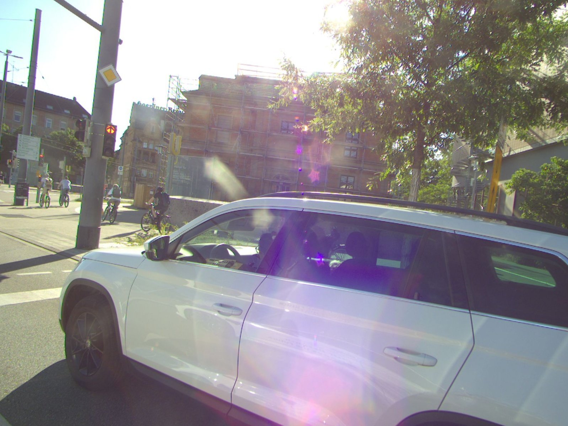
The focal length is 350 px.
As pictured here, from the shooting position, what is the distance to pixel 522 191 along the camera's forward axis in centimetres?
2098

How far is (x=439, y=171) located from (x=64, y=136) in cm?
8149

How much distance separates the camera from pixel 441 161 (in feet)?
17.1

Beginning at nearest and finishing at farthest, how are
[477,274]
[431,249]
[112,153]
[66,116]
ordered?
1. [477,274]
2. [431,249]
3. [112,153]
4. [66,116]

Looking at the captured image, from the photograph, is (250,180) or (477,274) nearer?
(477,274)

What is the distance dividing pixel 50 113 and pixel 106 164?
8415 cm

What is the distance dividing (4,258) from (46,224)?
24.0 ft

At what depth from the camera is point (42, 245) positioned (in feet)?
30.3

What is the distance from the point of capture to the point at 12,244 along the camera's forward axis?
909 centimetres

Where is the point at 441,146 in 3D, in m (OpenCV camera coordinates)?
(2.20, -0.89, 4.81)

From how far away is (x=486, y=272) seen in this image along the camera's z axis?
1581mm

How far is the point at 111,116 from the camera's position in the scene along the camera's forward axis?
30.5 feet

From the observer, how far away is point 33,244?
31.0ft

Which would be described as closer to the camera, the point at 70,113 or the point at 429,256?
the point at 429,256

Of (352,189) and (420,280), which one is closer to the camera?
(420,280)

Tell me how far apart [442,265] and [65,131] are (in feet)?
310

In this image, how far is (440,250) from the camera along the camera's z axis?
1702 mm

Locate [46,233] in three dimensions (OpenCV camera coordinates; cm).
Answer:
(-744, 63, 1143)

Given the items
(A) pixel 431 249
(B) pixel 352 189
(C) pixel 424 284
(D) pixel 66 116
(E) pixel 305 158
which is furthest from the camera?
(D) pixel 66 116

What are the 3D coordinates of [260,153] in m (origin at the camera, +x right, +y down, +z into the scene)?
(-2.12, -5.29, 32.87)

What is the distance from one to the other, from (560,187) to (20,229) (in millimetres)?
24745

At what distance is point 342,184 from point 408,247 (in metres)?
31.8

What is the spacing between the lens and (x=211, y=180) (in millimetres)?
24673
